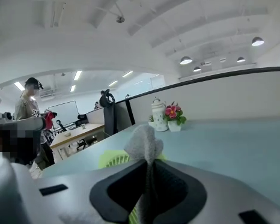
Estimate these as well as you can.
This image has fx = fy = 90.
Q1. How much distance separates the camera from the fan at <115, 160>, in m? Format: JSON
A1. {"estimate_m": 0.146}

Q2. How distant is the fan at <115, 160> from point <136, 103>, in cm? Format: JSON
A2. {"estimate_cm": 70.3}

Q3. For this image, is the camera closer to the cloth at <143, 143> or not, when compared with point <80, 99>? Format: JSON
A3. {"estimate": true}

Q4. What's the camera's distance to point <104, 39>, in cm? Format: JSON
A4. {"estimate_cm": 228.9}

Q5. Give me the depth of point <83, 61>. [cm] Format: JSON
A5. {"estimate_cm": 197.1}

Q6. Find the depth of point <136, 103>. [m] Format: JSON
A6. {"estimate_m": 0.830}

